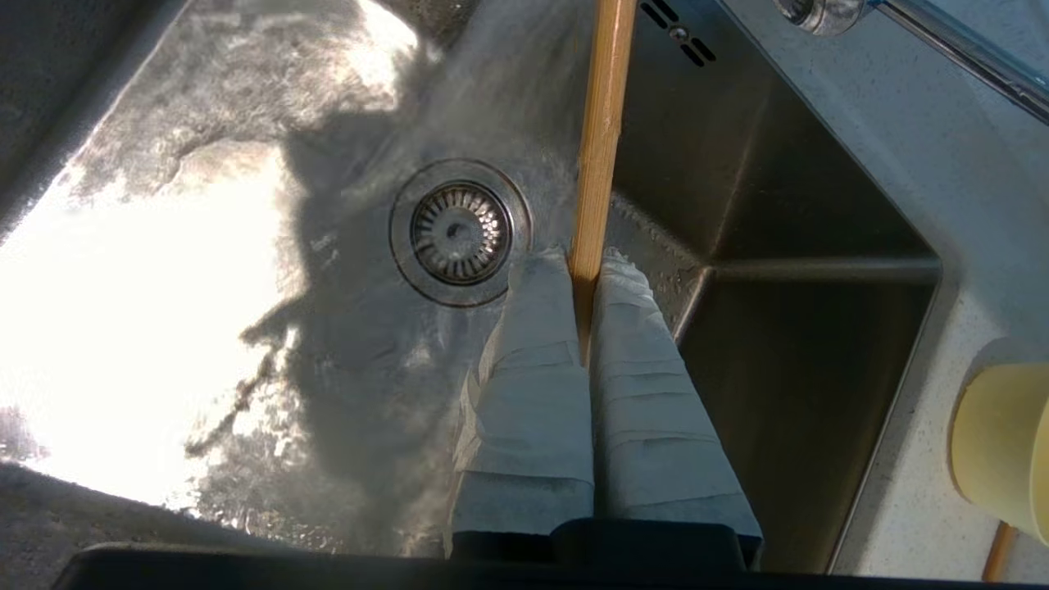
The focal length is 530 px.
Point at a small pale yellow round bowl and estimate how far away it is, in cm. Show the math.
Pixel: (999, 447)
Edges: (998, 365), (998, 518)
Size in the image = 518 - 365 = 153 px
Physical size: about 9.9 cm
Depth = focal length * physical size / size in the image = 530 * 9.9 / 153 = 34.3 cm
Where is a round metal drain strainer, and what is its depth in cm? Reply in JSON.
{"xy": [460, 231], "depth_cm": 41.9}
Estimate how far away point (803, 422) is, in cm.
38.4
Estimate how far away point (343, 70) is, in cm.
36.7
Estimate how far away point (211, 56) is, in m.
0.332
